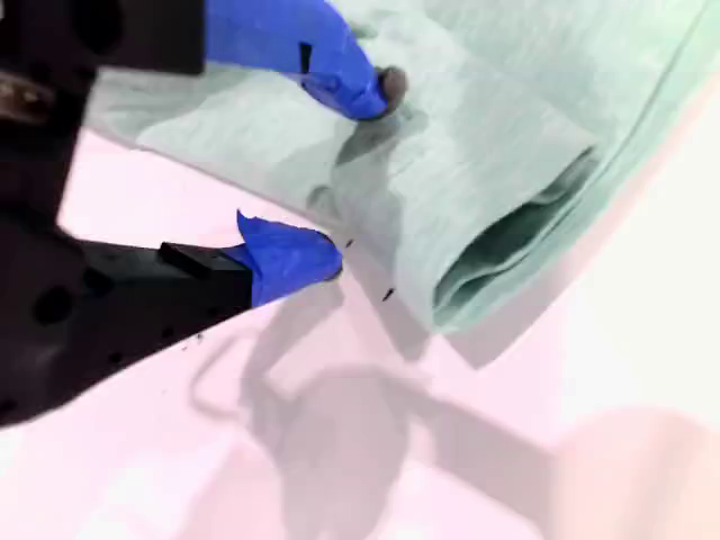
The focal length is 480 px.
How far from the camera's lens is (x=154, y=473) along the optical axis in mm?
200

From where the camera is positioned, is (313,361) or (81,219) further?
(81,219)

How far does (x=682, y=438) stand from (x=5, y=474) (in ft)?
0.997

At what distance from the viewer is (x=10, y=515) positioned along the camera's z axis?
0.808ft

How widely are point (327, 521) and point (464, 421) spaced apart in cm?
6.1

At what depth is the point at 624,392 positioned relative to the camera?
12.1cm

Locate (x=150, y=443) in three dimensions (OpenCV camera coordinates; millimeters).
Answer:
(-96, 83, 203)

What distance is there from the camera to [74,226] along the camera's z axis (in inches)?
9.55

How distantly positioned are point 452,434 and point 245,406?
0.266 feet

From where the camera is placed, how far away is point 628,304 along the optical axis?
0.400ft

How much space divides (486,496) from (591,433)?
0.116ft

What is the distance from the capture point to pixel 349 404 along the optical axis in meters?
0.159

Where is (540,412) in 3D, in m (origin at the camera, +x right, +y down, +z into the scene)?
(0.041, 0.044, 0.130)

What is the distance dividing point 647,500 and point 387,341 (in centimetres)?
7.9

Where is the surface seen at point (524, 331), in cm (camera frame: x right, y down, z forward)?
(3.8, 2.2, 13.3)

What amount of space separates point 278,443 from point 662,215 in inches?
5.64

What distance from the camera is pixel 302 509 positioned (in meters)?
0.164

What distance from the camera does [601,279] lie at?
0.411 feet

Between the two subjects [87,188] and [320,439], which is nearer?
[320,439]

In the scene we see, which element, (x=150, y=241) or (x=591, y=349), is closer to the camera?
(x=591, y=349)

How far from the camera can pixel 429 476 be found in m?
0.143

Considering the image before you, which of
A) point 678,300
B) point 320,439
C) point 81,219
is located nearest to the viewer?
point 678,300

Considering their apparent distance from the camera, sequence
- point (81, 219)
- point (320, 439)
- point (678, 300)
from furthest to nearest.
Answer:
point (81, 219) → point (320, 439) → point (678, 300)
